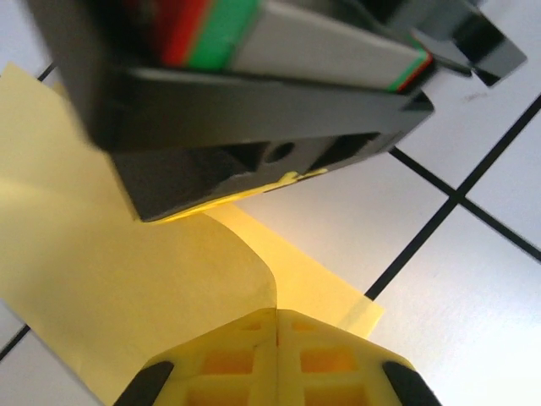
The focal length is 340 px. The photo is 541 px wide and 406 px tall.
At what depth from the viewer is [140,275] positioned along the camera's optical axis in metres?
0.146

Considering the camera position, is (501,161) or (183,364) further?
(501,161)

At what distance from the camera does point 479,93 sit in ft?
0.440

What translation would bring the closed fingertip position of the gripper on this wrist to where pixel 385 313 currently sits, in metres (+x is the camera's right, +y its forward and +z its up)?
(0.042, 0.030, -0.006)

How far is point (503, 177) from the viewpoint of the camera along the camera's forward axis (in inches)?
4.95

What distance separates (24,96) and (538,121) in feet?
0.806

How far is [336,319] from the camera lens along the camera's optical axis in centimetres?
12.6

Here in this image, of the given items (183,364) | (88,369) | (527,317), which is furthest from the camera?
(88,369)

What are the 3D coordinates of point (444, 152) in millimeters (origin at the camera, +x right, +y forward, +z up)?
(70, 132, 21)

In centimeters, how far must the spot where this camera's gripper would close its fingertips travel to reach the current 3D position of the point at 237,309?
4.4

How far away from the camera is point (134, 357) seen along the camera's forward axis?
5.43 inches

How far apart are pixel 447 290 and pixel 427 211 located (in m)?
0.030

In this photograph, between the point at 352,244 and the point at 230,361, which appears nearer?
the point at 230,361

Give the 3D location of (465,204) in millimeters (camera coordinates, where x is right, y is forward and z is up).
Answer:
(75, 126, 0)

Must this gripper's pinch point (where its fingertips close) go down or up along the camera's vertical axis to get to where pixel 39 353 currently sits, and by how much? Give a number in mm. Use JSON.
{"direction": "down", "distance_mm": 32}

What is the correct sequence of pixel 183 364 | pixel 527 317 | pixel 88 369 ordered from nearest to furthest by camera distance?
pixel 183 364, pixel 527 317, pixel 88 369

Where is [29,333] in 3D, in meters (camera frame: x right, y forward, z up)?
(-0.109, 0.150, -0.058)

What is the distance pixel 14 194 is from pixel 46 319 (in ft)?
0.217

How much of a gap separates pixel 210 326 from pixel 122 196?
0.072 meters

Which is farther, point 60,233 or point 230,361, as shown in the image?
point 60,233

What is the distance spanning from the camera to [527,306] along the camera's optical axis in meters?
0.115

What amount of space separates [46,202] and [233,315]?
0.360 feet

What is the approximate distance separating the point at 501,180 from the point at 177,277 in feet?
0.441

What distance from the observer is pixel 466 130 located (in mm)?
132

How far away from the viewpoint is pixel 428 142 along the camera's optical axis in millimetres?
134

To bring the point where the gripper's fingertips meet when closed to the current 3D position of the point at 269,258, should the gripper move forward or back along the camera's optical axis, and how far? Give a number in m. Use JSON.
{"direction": "forward", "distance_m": 0.043}

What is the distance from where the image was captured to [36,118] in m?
0.177
